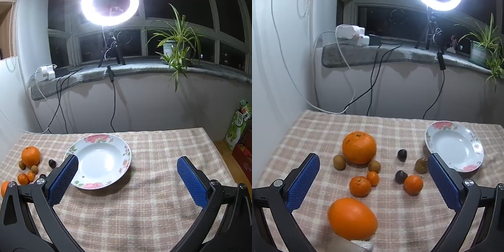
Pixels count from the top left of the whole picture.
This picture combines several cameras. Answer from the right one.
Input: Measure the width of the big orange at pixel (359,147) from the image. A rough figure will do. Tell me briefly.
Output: The big orange at pixel (359,147) is roughly 7 cm across.
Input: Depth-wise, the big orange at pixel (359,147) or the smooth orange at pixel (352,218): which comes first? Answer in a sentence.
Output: In the comparison between the big orange at pixel (359,147) and the smooth orange at pixel (352,218), the closer to the camera is the smooth orange.
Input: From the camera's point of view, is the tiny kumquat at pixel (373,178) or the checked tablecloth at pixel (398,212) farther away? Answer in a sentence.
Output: Of the checked tablecloth at pixel (398,212) and the tiny kumquat at pixel (373,178), the more distant from the viewpoint is the tiny kumquat.
